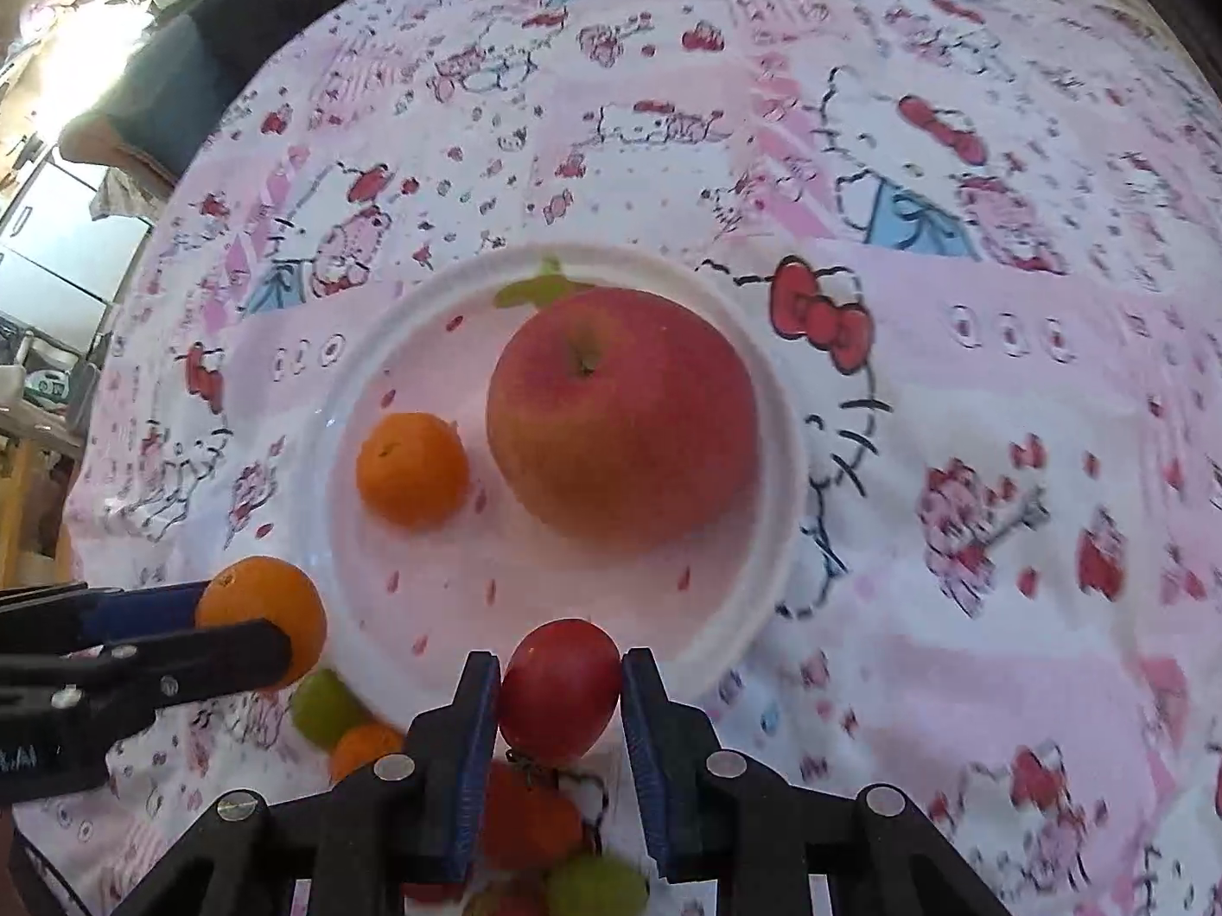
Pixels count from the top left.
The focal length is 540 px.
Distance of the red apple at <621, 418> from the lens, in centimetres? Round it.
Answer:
Approximately 13 centimetres.
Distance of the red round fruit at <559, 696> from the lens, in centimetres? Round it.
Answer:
Approximately 11 centimetres.
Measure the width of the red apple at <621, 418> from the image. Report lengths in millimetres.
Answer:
I'd say 75 millimetres.
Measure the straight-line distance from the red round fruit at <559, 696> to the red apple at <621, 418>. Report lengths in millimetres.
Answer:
My estimate is 66 millimetres.
